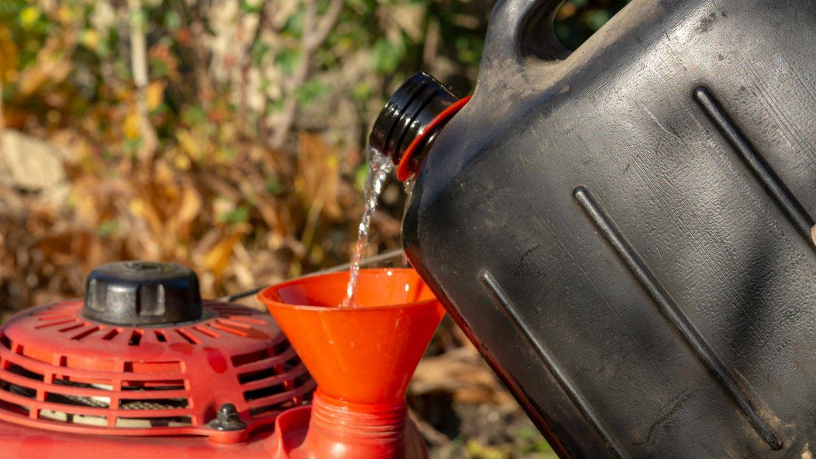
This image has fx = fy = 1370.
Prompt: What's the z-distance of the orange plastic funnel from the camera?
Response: ~74 cm.

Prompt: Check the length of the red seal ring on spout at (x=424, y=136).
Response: ~6 cm.

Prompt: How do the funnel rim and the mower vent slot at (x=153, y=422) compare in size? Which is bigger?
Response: The funnel rim.

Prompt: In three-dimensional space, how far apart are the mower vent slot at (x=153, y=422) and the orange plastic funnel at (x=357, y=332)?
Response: ~15 cm.

